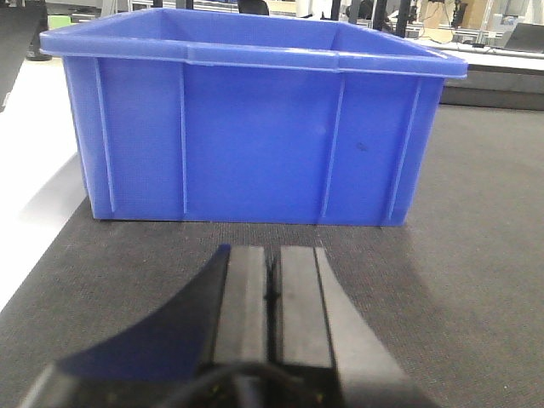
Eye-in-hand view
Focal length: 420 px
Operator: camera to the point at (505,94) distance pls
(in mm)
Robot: Around 981 mm.
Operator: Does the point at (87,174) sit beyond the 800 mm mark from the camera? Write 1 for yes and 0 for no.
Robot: 0
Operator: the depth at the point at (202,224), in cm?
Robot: The point at (202,224) sits about 42 cm away.
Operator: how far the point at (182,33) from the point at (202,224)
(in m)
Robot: I'd say 0.45 m.
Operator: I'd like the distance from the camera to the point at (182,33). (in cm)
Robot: Maybe 72 cm.
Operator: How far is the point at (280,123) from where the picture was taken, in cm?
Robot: Looks like 38 cm.
